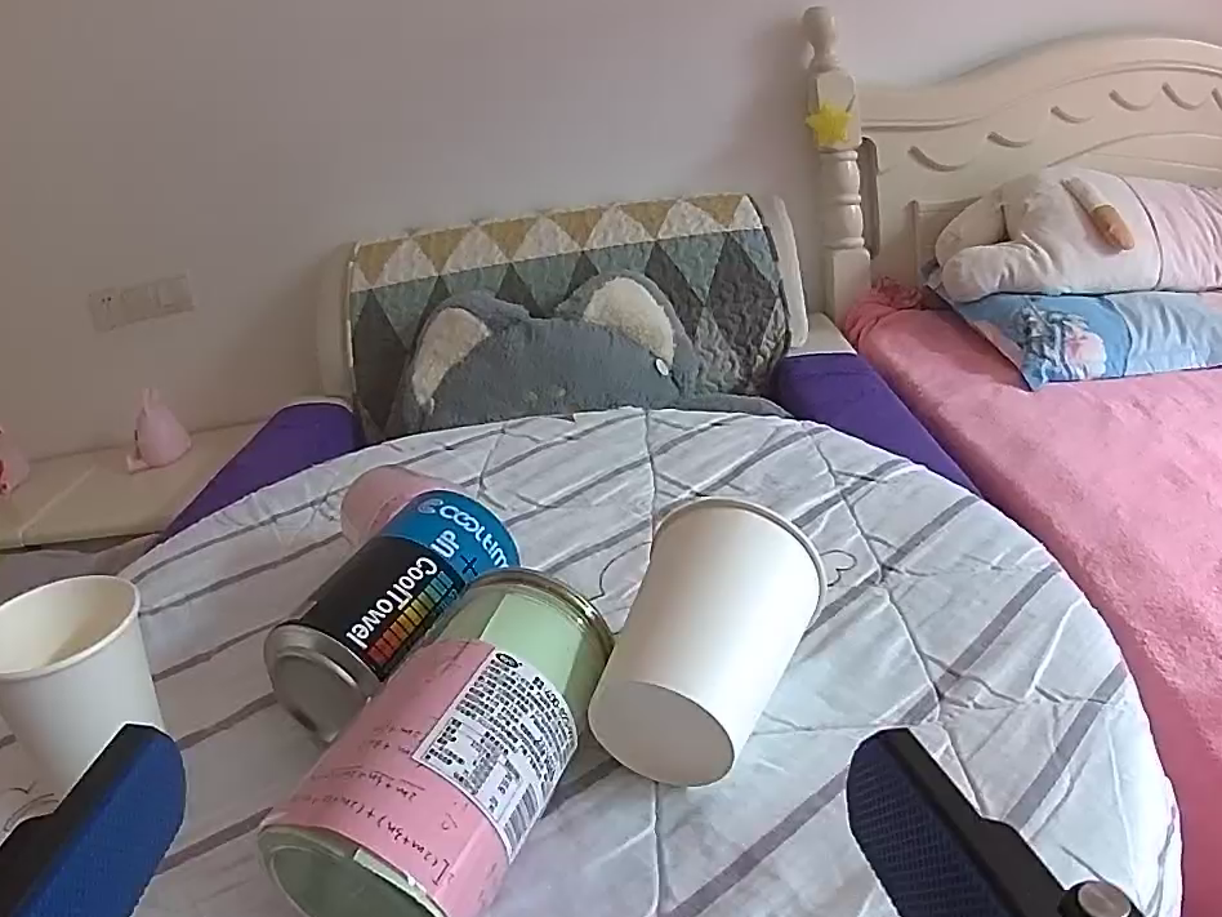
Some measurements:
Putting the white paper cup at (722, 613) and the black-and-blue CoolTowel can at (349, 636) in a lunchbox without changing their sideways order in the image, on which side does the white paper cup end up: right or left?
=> right
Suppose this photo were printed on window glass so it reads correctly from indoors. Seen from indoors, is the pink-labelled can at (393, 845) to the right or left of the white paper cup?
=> left
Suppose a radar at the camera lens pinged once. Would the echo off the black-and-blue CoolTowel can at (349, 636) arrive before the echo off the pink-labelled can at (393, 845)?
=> no
